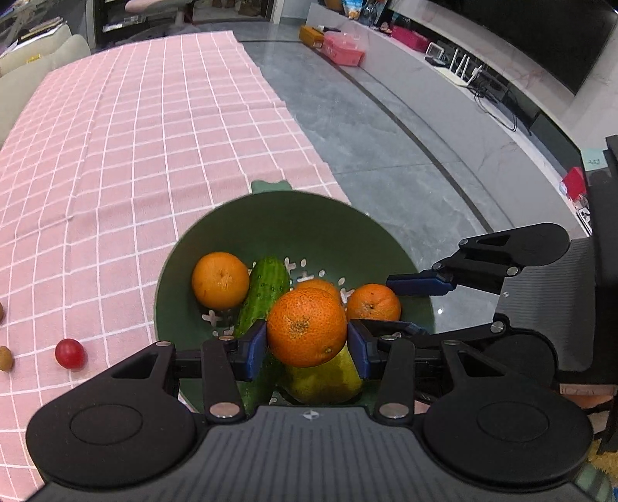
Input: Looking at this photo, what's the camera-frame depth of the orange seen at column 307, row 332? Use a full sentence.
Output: The distance between the camera and the orange seen at column 307, row 332 comes out to 13 cm.
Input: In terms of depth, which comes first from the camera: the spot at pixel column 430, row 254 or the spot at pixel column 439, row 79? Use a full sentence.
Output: Comparing the spot at pixel column 430, row 254 and the spot at pixel column 439, row 79, the smaller distance from the camera belongs to the spot at pixel column 430, row 254.
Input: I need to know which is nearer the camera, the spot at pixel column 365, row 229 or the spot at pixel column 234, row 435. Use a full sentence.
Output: The spot at pixel column 365, row 229 and the spot at pixel column 234, row 435 differ in depth, and the closer of them is the spot at pixel column 234, row 435.
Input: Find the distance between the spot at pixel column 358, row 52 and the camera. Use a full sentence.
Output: The distance between the camera and the spot at pixel column 358, row 52 comes out to 154 cm.
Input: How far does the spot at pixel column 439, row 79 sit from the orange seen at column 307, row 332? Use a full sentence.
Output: Measured in 3D, the distance from the orange seen at column 307, row 332 to the spot at pixel column 439, row 79 is 160 cm.
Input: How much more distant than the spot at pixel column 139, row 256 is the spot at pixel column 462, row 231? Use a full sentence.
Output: The depth offset of the spot at pixel column 462, row 231 relative to the spot at pixel column 139, row 256 is 72 cm.
